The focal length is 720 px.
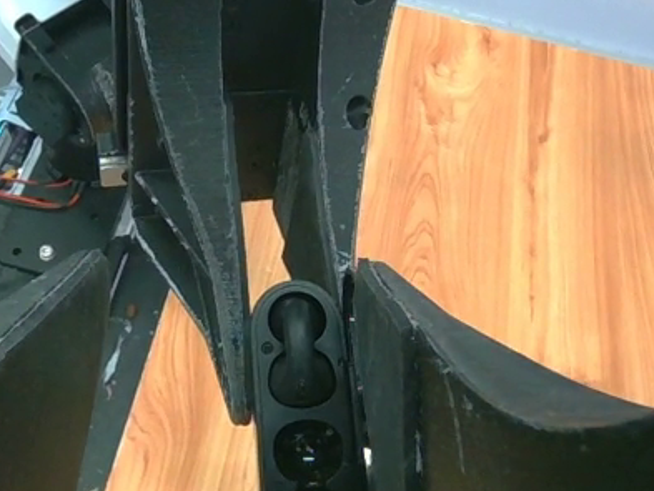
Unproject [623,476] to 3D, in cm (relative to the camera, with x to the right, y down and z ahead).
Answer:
(1.9, 1.5, 5.0)

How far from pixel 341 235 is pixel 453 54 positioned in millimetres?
480

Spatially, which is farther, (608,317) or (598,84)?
(598,84)

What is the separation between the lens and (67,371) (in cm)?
11.4

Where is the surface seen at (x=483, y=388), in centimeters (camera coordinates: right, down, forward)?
(1.6, 1.5, 7.9)

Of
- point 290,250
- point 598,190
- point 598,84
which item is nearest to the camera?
point 290,250

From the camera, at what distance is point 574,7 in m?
0.695

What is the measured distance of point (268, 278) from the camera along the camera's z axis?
1.650ft

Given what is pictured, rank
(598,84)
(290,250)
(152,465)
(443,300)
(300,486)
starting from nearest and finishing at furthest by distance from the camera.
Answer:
(300,486), (290,250), (152,465), (443,300), (598,84)

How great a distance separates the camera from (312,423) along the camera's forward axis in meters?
0.174

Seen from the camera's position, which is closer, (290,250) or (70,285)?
(70,285)

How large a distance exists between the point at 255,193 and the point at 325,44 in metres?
0.069

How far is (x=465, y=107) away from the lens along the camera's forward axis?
1.985ft

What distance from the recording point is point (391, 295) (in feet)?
0.386

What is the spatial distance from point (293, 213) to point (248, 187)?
0.025 m

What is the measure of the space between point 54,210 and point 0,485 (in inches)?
16.79

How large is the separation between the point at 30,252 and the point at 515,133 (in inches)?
15.41

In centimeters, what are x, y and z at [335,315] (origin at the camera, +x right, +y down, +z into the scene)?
(0.2, 1.7, 18.3)

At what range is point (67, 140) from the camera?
41.4cm

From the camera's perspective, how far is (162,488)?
423mm

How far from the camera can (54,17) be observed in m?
0.377

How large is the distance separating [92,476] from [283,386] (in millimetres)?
295

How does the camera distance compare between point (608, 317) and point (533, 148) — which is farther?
point (533, 148)
